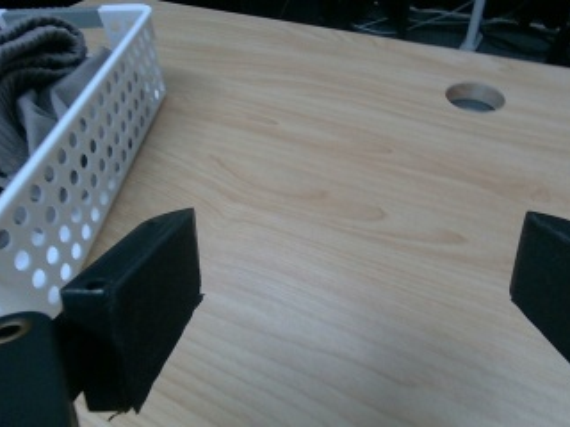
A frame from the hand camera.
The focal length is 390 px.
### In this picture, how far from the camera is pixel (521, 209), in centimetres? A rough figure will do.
24

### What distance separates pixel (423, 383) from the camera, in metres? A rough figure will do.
0.17

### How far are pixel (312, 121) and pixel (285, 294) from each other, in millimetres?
164

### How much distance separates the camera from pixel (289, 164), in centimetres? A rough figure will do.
29

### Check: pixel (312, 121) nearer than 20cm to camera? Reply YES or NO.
NO.

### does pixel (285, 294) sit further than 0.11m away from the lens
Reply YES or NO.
YES.

